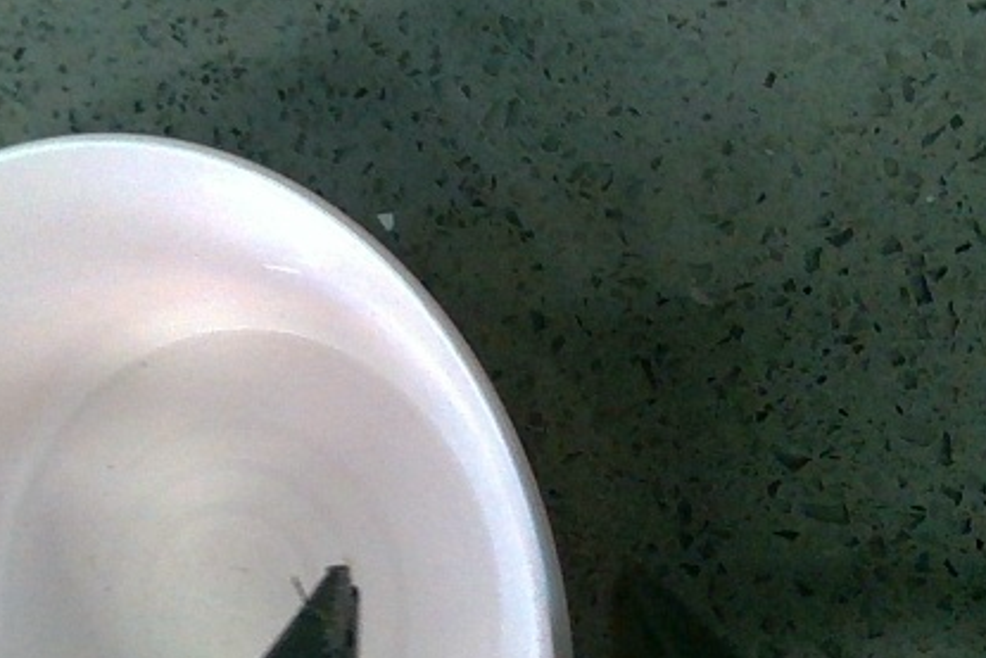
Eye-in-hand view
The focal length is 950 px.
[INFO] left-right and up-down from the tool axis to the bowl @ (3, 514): 73 mm to the left; 26 mm down
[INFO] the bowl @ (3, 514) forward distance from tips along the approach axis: 45 mm
